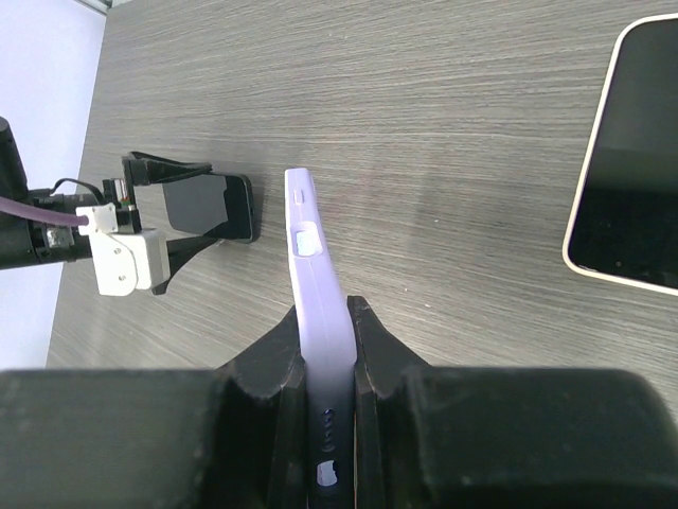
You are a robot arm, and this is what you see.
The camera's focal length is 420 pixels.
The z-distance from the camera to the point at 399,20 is 0.35 meters.
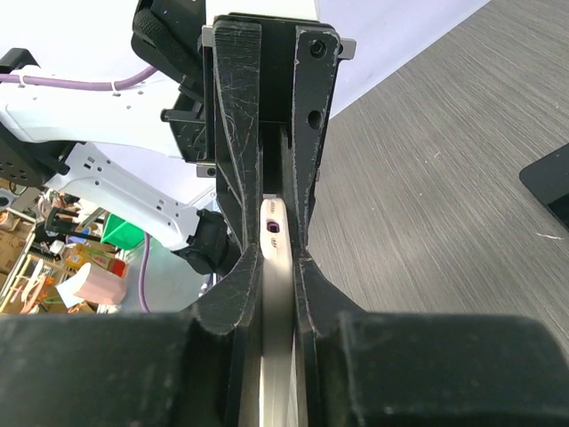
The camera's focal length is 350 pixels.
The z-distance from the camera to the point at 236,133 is 0.16 meters.
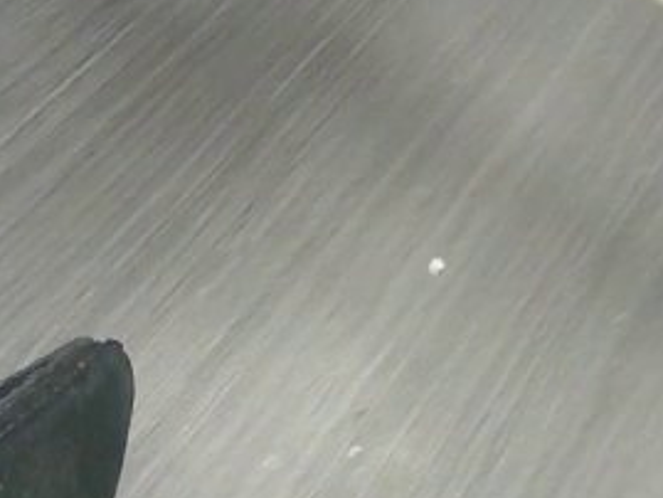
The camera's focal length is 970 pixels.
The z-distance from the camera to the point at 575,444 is 0.39 meters.
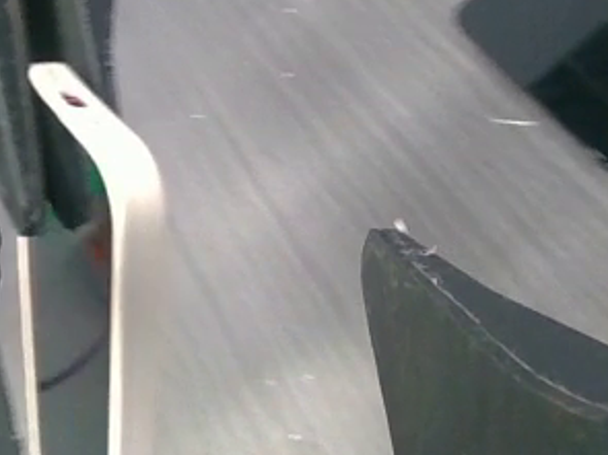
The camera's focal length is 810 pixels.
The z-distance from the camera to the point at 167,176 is 0.57 meters.
